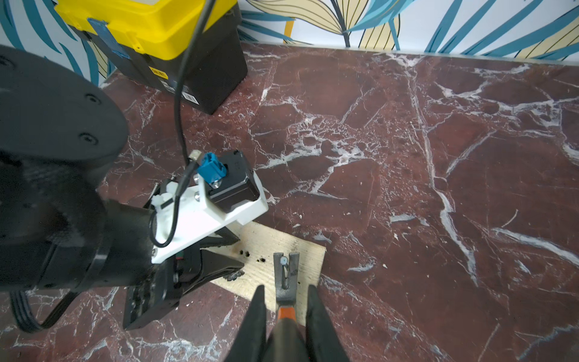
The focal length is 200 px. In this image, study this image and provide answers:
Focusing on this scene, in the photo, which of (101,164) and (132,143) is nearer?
(101,164)

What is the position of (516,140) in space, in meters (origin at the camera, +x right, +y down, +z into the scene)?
(0.352, -0.053, 0.307)

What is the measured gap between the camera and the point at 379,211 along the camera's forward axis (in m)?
0.291

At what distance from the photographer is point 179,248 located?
14.8 centimetres

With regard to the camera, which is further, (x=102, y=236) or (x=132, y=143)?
(x=132, y=143)

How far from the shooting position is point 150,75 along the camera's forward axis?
0.431m

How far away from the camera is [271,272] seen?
24.8 cm

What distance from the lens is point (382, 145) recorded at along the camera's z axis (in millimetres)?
337

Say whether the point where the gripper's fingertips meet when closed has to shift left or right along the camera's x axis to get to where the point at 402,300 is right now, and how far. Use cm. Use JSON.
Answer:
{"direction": "right", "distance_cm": 13.9}

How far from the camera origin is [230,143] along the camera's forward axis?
0.387 meters

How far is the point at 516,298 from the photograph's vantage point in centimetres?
22.7

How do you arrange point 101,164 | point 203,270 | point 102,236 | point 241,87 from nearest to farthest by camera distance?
point 101,164
point 102,236
point 203,270
point 241,87

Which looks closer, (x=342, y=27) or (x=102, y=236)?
(x=102, y=236)

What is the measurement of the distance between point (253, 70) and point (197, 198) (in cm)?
41.7

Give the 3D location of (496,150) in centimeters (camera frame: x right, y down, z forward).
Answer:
(31.9, -3.8, 30.5)

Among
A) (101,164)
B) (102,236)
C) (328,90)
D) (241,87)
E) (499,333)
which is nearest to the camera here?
(101,164)

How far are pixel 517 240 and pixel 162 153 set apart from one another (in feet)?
1.848

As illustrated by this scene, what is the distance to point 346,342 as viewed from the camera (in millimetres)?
231

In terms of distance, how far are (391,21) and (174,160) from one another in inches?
20.26

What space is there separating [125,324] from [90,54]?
739 millimetres

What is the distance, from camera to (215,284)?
278mm

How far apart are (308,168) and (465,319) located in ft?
0.836

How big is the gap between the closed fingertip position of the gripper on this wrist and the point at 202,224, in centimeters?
8.1

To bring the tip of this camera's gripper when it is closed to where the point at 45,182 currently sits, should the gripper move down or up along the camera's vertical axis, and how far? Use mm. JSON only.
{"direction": "up", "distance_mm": 49}

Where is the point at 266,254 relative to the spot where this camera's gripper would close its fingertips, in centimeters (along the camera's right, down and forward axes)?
(-2.4, 3.9, 16.2)

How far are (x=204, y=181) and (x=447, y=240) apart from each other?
0.990 feet

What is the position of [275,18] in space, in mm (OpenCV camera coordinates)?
(-22, -364, 498)
